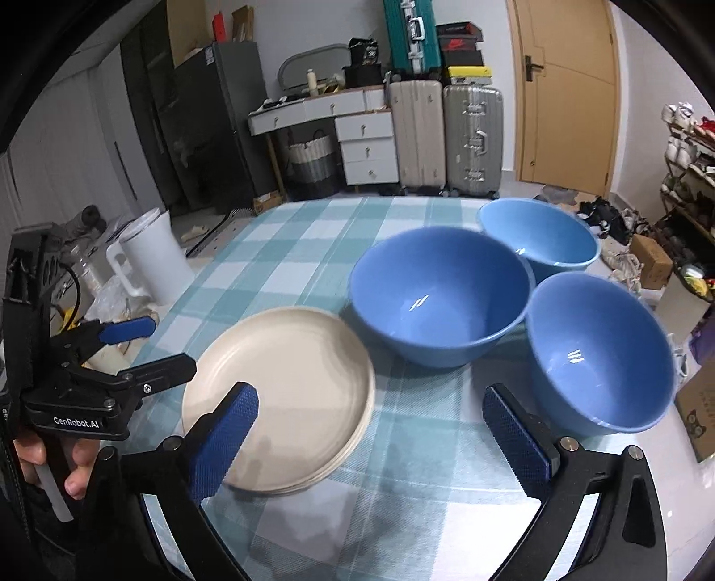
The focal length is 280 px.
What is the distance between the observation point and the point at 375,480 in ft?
0.698

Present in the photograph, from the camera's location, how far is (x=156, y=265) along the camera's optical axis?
0.562m

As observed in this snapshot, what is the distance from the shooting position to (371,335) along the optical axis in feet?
1.086

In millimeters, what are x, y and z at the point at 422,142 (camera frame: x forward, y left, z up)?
(1543, -349, 1080)

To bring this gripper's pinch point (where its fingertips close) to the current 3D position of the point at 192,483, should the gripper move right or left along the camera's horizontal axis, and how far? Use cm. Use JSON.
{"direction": "left", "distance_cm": 4.9}

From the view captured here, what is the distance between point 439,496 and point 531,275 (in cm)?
22.6

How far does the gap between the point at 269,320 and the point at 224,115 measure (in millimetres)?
2152

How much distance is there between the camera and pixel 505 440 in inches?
3.18

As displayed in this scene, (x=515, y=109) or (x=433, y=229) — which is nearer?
(x=433, y=229)

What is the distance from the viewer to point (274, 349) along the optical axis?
31.6 centimetres

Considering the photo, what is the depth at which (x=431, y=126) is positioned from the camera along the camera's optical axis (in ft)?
4.742

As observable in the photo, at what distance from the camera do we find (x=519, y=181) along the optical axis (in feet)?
6.601

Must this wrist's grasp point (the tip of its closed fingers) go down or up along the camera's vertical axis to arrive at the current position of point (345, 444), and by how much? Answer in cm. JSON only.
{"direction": "down", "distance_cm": 7.9}

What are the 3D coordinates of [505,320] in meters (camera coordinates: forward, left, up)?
(0.275, -0.148, -0.014)

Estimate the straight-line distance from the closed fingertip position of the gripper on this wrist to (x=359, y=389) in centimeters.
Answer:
14.2

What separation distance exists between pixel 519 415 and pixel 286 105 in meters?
2.124

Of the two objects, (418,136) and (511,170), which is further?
(511,170)

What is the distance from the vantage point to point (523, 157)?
1902 mm

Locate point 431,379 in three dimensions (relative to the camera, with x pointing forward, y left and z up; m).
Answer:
(0.282, -0.067, -0.078)

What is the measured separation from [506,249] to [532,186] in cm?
228.7

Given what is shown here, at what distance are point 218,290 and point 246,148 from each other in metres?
1.954

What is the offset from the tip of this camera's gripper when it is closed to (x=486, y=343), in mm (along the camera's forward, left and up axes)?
(71, -90, 8)

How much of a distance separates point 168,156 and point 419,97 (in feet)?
7.782

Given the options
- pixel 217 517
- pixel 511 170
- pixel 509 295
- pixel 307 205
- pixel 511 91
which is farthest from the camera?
pixel 511 170

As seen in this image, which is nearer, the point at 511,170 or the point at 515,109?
the point at 515,109

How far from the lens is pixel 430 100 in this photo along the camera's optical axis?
131.5 centimetres

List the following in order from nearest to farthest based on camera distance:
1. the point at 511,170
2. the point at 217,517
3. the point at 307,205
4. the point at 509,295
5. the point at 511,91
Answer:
the point at 217,517 < the point at 509,295 < the point at 307,205 < the point at 511,91 < the point at 511,170
